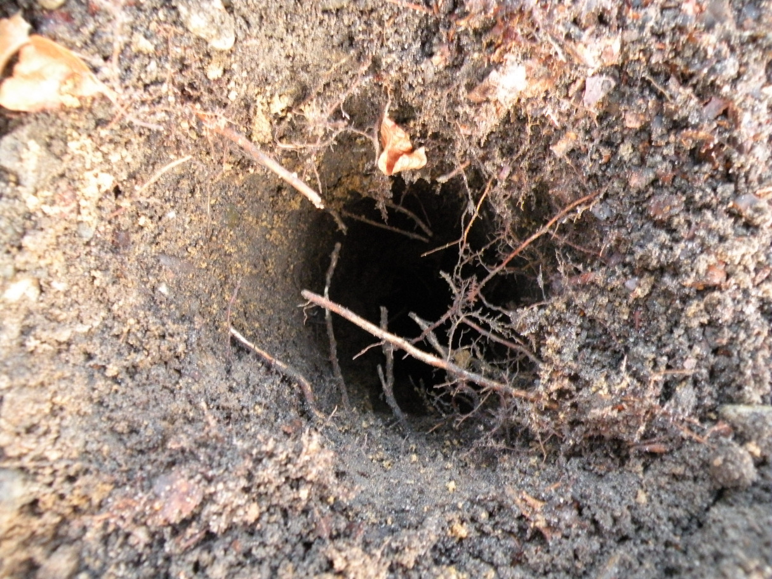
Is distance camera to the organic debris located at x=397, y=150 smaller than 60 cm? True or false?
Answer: True
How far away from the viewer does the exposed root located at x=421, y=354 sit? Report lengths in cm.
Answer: About 28.9 cm
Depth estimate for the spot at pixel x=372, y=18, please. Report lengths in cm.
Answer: About 26.9 cm
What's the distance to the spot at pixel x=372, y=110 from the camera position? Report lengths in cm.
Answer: About 29.6 cm
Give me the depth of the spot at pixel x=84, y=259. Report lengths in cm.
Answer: About 24.8 cm
